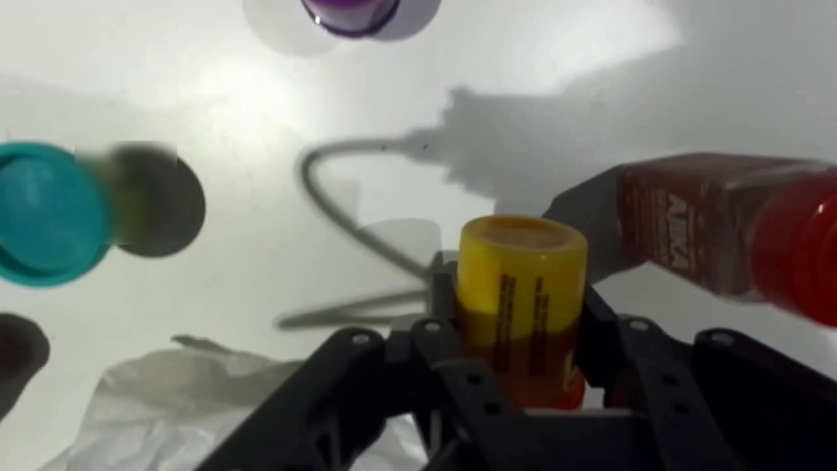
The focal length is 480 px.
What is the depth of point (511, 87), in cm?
22.3
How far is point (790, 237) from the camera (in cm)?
13.5
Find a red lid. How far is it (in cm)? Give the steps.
Pixel: (794, 243)
Edges: (793, 183), (793, 311)
Span in the image = 311 - 183 = 128 px
True span ≈ 3.8 cm
Distance = focal length * true span / span in the image = 480 * 3.8 / 128 = 14.2 cm
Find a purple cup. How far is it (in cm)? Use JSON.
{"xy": [353, 18], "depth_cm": 18.4}
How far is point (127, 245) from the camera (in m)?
0.229
